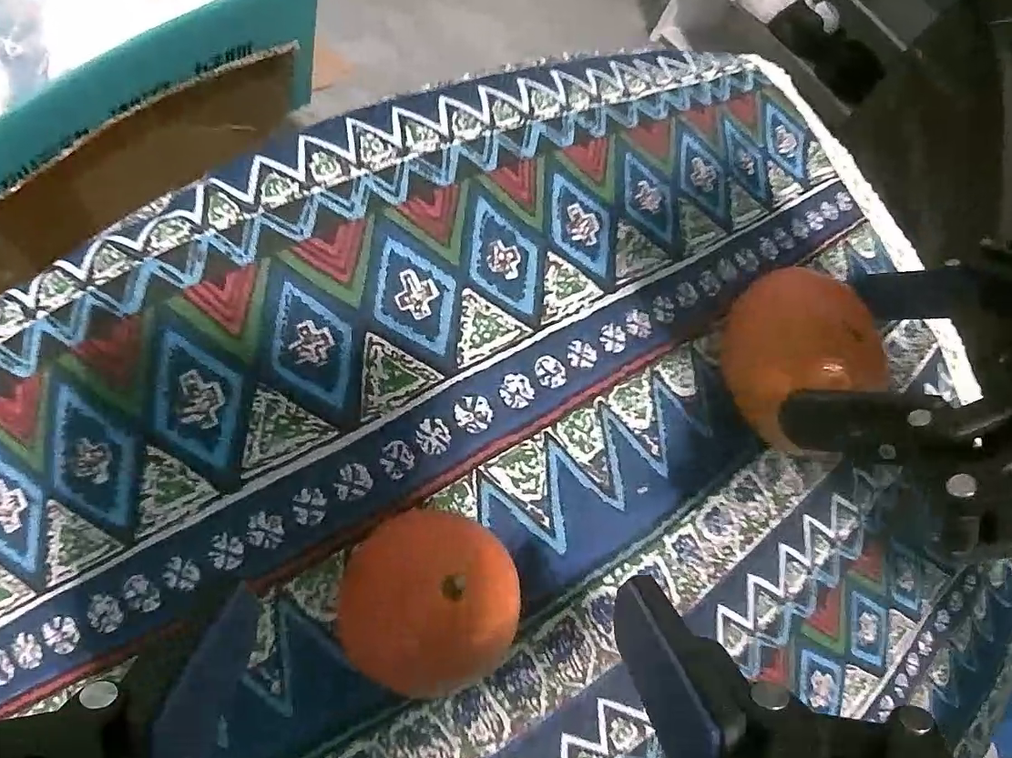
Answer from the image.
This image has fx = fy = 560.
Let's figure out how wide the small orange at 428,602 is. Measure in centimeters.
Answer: 4.2 centimeters
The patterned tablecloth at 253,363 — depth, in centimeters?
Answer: 15.1 centimeters
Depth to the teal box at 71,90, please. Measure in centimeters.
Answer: 19.6 centimeters
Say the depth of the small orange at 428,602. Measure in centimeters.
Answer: 11.6 centimeters
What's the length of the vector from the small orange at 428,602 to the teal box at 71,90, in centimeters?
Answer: 28.5 centimeters
